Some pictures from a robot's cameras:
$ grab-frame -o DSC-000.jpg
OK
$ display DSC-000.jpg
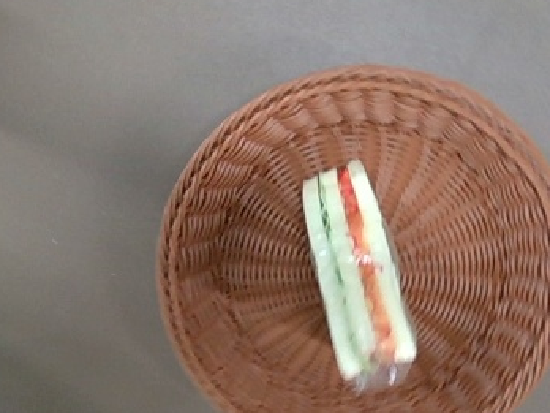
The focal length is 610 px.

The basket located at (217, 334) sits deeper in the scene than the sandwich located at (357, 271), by 8.3 cm.
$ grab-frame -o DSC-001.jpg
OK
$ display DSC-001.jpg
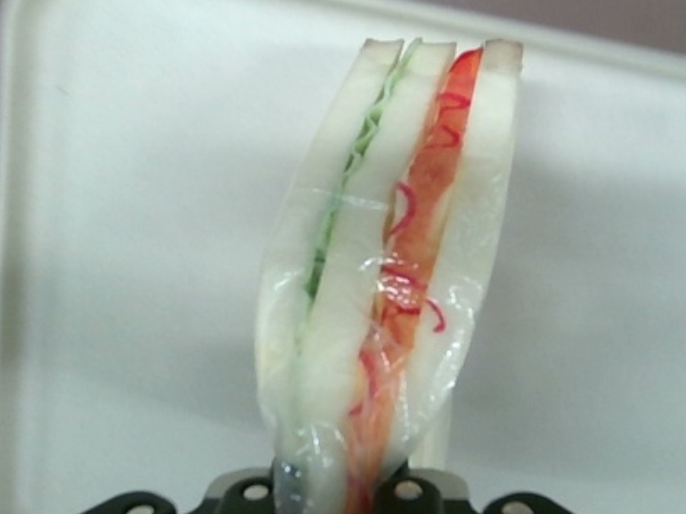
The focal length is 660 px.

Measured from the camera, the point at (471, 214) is 15.2 cm away.
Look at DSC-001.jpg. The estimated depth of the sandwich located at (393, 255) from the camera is 14.8 cm.
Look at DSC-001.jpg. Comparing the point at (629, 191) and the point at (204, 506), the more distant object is the point at (629, 191).
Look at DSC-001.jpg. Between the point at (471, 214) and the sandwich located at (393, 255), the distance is 2.1 cm.
